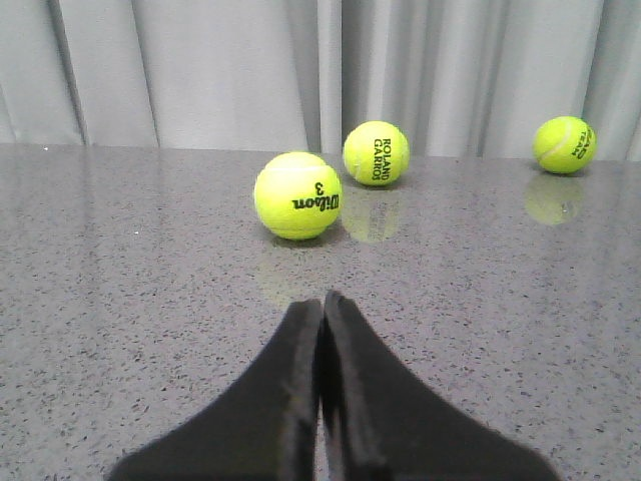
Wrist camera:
Is the spot at column 391, row 259 less than 20 cm away from where the picture was taken? Write 1 for yes and 0 for no. -> 0
does the spot at column 411, row 382 sit further than 3 cm away from the lens
Write 1 for yes and 0 for no. -> 1
Camera distance of the spot at column 597, row 78 (cm)? Digits only. -> 62.9
What depth does the camera see the spot at column 155, row 89 at (cm)? Digits only. -> 62.5
what is distance of the spot at column 530, row 49 to the camera
Answer in cm. Digits only. -> 60.8
